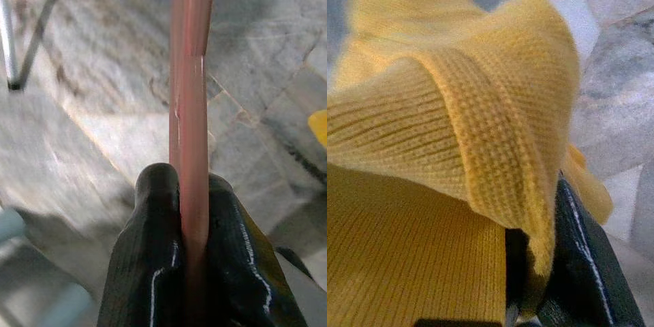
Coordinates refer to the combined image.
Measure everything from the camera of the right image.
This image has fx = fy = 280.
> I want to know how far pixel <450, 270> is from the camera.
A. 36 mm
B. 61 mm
B
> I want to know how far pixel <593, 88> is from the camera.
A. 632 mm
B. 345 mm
A
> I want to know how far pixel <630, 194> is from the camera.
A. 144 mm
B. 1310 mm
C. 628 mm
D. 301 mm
C
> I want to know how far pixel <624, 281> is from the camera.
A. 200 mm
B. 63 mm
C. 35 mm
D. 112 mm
B
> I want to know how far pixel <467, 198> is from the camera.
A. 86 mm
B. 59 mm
B
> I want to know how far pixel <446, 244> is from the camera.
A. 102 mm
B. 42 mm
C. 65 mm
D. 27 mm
C
